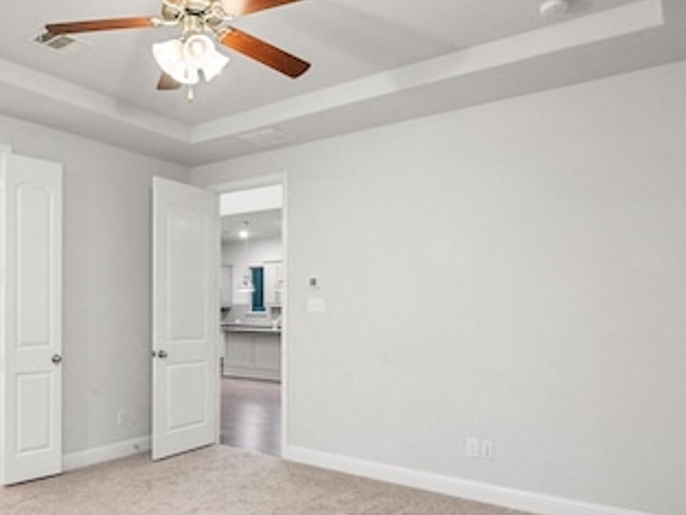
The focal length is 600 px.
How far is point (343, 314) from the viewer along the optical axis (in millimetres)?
4800

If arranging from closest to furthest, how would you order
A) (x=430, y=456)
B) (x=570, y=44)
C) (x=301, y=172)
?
(x=570, y=44) < (x=430, y=456) < (x=301, y=172)

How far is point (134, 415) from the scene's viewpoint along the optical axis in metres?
4.87

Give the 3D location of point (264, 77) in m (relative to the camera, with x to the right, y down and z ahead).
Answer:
(-0.54, -1.15, 4.06)

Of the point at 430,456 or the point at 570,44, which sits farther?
the point at 430,456

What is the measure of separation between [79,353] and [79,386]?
0.27m

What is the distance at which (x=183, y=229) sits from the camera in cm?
521

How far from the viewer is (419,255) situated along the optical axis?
4.52m

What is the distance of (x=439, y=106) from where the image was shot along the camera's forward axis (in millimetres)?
4393

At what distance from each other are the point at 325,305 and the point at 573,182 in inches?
75.0

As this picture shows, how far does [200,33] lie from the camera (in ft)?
8.72

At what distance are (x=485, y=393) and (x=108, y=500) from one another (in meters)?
2.59

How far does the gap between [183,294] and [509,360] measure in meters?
2.68

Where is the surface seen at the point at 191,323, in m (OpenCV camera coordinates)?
(-1.36, 0.59, 5.20)

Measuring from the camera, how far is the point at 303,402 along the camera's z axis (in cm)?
491

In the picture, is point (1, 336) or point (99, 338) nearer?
point (1, 336)

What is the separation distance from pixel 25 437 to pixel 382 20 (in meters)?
3.51

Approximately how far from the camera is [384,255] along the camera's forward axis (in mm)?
4666

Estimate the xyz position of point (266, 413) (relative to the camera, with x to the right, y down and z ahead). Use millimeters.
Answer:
(-955, 1923, 7189)

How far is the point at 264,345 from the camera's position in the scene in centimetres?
1033

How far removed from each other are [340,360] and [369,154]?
1590 mm

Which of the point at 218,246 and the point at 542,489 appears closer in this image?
the point at 542,489

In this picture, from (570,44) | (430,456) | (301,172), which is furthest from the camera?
(301,172)
